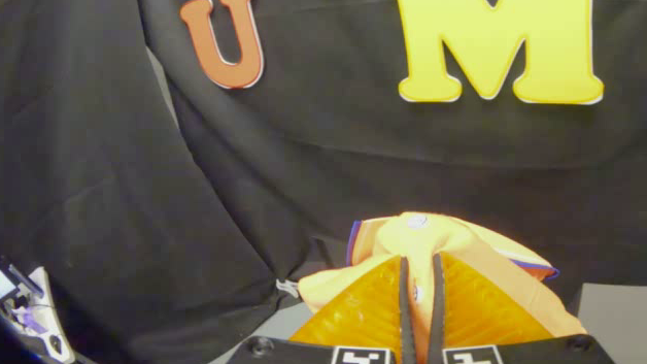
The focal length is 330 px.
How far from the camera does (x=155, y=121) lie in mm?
961

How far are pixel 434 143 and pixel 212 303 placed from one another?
1.334 m

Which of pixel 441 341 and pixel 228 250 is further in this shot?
pixel 228 250

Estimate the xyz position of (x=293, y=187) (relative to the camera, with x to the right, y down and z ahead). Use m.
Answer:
(-0.094, 0.021, 1.056)

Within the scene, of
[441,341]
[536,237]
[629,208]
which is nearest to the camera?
[441,341]

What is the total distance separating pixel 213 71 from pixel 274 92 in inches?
9.14

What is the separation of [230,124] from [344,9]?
570mm

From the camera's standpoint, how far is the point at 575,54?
14.20 inches

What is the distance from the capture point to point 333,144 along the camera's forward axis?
2.622 ft

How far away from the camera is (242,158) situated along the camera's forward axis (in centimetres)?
106.8

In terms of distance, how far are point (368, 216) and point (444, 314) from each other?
88.4 centimetres

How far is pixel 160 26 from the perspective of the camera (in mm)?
866

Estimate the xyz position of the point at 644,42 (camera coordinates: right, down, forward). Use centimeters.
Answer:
(47.3, -22.7, 27.7)

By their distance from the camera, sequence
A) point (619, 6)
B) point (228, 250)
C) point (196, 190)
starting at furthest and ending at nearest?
point (228, 250) > point (196, 190) > point (619, 6)

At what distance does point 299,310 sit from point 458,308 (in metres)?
1.424

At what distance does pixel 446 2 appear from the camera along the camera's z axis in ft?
1.367

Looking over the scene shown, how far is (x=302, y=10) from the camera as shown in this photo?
0.575m

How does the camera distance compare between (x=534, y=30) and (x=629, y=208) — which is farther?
(x=629, y=208)

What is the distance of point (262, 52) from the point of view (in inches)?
27.94

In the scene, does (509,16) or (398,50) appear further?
(398,50)

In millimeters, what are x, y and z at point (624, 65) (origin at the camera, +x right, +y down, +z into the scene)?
(457, -194, 324)

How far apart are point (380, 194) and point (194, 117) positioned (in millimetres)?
672

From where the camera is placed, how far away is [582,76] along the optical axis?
0.378 m
